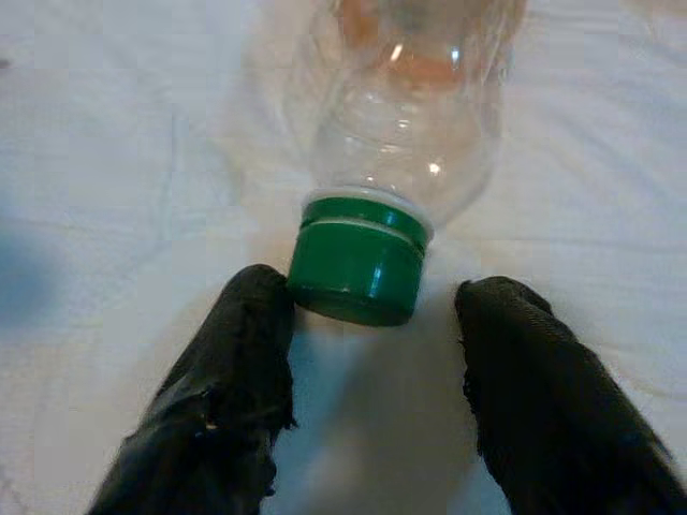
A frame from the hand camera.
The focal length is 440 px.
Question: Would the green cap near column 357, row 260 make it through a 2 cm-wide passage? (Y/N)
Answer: N

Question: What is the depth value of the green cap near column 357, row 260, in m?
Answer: around 0.092 m

